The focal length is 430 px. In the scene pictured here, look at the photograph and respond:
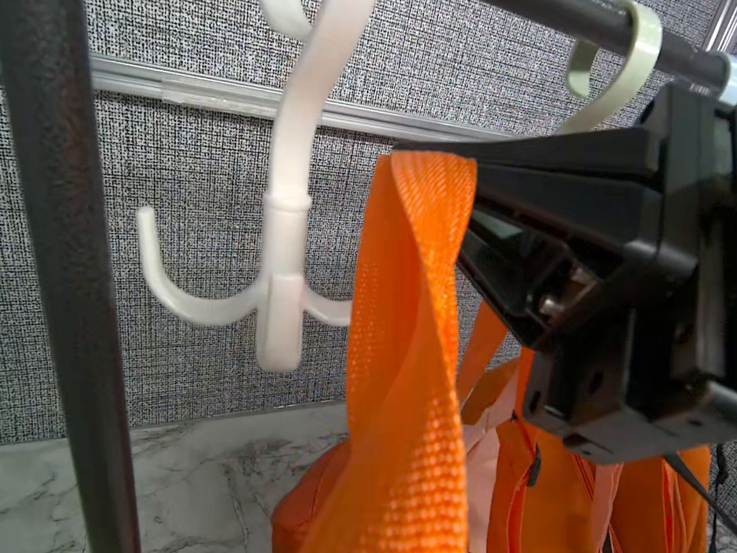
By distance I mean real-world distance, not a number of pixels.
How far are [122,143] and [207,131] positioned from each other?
0.099 m

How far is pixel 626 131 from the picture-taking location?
0.114m

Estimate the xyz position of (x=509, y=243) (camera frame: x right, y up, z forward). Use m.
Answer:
(0.048, 0.011, 0.145)

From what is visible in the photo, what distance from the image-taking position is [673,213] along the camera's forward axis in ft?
0.338

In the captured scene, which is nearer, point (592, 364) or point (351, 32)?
point (351, 32)

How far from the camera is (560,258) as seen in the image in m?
0.121

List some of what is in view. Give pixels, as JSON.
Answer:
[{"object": "hook", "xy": [285, 244]}, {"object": "strap", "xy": [409, 336]}]

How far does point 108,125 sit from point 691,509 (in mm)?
708

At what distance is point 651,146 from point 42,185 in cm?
14.5

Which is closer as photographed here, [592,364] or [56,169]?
[56,169]

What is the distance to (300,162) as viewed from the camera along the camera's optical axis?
102mm

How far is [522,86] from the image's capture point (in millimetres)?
668

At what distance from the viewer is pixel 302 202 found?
0.104 meters

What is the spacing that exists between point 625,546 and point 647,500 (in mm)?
62

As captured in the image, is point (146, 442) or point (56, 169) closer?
point (56, 169)

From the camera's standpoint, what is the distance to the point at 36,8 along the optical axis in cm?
7.6

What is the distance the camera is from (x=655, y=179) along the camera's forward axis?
10.9 centimetres

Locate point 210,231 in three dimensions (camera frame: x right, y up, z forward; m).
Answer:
(-0.221, 0.060, 0.600)
